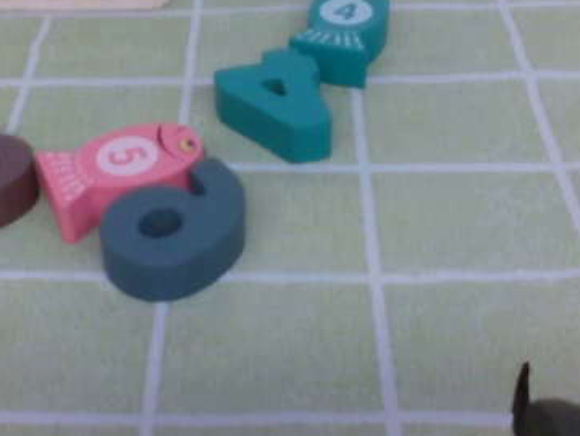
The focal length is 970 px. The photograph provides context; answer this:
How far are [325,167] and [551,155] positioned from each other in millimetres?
58

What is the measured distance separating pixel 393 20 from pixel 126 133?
10.7cm

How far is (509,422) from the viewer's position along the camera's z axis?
199 mm

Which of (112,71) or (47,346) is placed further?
(112,71)

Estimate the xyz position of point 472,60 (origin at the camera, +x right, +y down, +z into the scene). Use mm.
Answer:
(53, -47, 295)

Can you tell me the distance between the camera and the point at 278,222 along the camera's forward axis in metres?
0.241

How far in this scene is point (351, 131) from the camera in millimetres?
268

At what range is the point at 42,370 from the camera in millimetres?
204

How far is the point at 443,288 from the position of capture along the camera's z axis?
0.740ft

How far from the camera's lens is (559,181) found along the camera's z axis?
255 millimetres

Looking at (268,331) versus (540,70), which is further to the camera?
(540,70)

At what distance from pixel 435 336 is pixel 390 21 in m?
0.131

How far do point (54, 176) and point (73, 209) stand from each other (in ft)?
0.035

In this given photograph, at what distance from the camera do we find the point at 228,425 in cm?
19.5

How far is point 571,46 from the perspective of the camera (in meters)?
0.302

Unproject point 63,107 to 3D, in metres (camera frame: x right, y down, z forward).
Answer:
(-0.065, -0.032, 0.277)

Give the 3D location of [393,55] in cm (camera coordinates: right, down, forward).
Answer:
(3.1, -4.9, 29.7)

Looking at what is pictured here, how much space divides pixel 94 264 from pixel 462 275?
0.280 feet

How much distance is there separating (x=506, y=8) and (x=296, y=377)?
164 millimetres

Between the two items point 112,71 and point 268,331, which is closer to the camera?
point 268,331

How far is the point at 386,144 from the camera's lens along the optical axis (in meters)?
0.264
